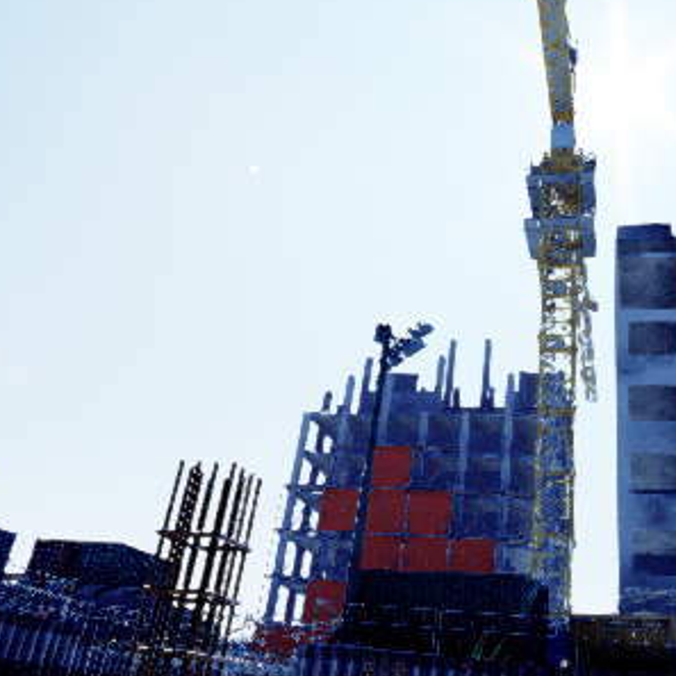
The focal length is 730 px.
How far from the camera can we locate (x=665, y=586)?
33034 millimetres

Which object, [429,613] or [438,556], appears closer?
[429,613]

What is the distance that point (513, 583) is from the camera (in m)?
21.9

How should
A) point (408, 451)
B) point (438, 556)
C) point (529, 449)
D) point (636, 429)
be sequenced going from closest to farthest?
point (636, 429) < point (438, 556) < point (408, 451) < point (529, 449)

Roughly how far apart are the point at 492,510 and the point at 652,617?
151 ft

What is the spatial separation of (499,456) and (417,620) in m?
43.0

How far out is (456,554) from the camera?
59165 mm

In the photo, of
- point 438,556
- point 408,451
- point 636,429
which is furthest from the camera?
point 408,451

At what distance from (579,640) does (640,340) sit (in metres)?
25.5

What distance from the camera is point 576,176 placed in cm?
5795

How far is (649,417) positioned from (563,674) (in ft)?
90.2

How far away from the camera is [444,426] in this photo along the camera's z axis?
70.2m

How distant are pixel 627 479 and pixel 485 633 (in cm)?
1827

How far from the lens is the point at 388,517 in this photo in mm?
62804

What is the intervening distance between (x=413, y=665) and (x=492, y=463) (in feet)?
152

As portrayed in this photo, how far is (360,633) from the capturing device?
23603 mm

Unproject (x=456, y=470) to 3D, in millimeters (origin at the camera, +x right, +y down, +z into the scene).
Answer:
(10800, 11653, 62593)

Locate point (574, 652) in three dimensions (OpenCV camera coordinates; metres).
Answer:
(7.48, 9.82, 21.63)

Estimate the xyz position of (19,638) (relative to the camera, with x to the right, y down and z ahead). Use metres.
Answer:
(-9.18, 9.00, 23.26)

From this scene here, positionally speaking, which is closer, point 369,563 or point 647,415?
point 647,415

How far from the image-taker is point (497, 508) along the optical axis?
211 ft

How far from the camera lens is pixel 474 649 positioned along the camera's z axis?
840 inches

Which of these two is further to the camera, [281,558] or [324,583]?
[281,558]
